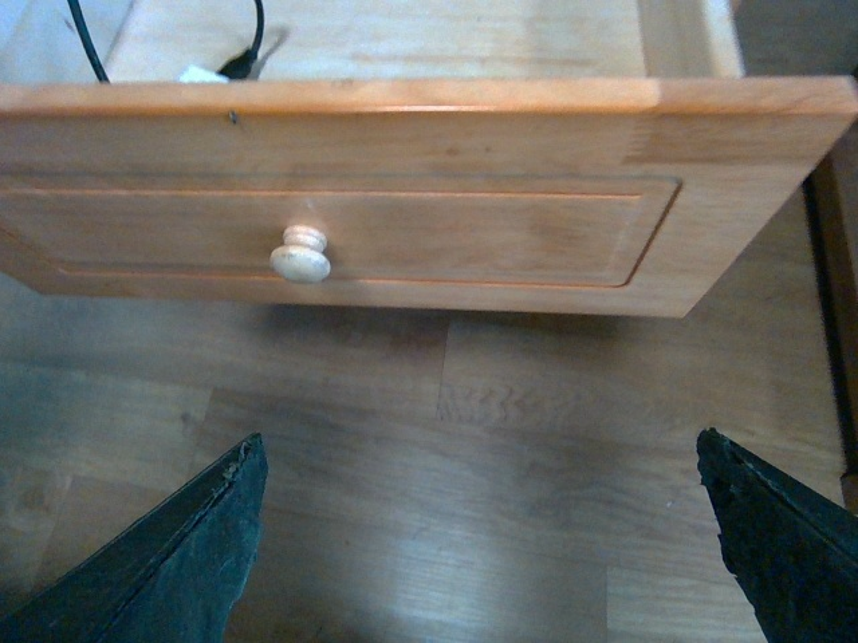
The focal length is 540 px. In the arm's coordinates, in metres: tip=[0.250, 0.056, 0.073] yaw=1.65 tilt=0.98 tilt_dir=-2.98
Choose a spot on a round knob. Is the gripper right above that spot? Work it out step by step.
Round knob: pixel (299, 260)
Going straight down, the gripper lands at: (488, 555)
Error right in the picture ≈ -0.072 m
Error up in the picture ≈ 0.095 m
Picture right, in the arm's axes = (cos(yaw), sin(yaw)) = (cos(1.65), sin(1.65)) = (-0.079, 0.997)
Picture up, in the arm's axes = (-sin(yaw), cos(yaw)) = (-0.997, -0.079)
Move = error right × picture right + error up × picture up = -0.072 × (-0.079, 0.997) + 0.095 × (-0.997, -0.079) = (-0.089, -0.079) m
New position = tip + move = (0.250, 0.056) + (-0.089, -0.079) = (0.161, -0.023) m
Length of the move = √((-0.089)² + (-0.079)²) = 0.119 m
Lined up (within 0.02 m)? 0.119 ≥ 0.02, so no
